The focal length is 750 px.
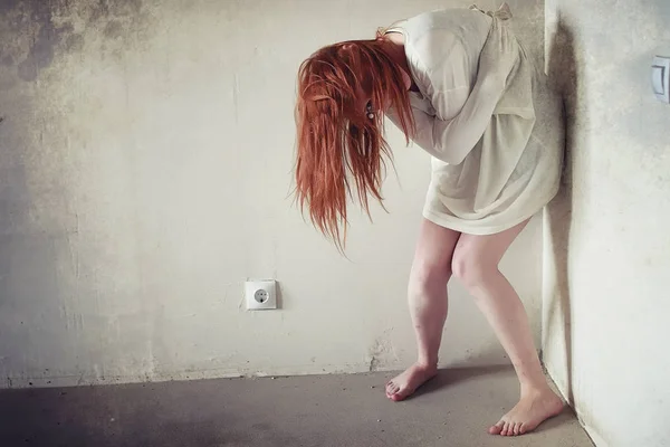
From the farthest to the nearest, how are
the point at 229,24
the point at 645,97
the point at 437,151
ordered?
the point at 229,24 → the point at 437,151 → the point at 645,97

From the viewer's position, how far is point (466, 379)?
6.57 feet

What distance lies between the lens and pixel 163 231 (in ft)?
6.70

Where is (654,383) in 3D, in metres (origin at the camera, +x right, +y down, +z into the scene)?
(0.56, 0.28, 1.32)

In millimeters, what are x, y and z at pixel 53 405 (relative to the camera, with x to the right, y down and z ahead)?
(-744, 479, 1989)

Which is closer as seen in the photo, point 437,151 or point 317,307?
point 437,151

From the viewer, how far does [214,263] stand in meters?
2.06

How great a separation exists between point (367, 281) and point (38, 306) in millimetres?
907

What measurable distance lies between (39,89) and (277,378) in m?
1.00

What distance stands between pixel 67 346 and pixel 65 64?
77cm

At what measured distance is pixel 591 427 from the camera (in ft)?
5.49

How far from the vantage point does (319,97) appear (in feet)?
4.70

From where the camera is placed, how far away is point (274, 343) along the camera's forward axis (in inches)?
82.5

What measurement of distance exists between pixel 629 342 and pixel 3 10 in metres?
1.68

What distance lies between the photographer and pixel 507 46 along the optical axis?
1633 millimetres

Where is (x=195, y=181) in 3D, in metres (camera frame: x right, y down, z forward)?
(-0.37, -0.11, 2.01)

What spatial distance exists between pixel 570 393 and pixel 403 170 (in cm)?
69

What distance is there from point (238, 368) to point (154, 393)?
0.24 meters

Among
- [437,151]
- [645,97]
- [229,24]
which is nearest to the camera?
[645,97]

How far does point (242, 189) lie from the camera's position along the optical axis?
2016mm

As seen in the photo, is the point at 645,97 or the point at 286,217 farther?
the point at 286,217

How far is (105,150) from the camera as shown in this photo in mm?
1999

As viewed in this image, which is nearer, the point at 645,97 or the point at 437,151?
the point at 645,97
